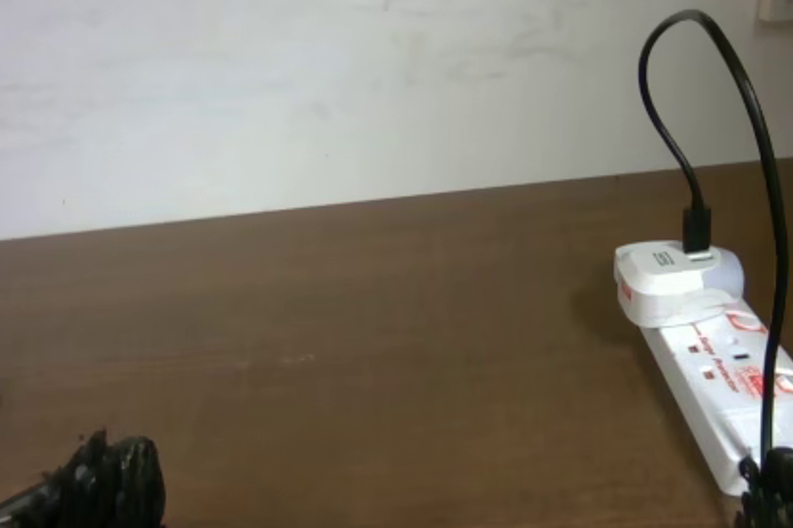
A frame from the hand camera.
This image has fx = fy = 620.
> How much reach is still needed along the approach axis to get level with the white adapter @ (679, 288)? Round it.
10 inches.
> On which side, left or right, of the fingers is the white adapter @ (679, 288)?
Right, as far as I can tell.
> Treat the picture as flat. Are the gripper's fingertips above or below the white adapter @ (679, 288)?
In the picture, the gripper's fingertips are below the white adapter @ (679, 288).
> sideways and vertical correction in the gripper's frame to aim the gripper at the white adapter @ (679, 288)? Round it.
Move the gripper 5 inches to the right and 4 inches down.
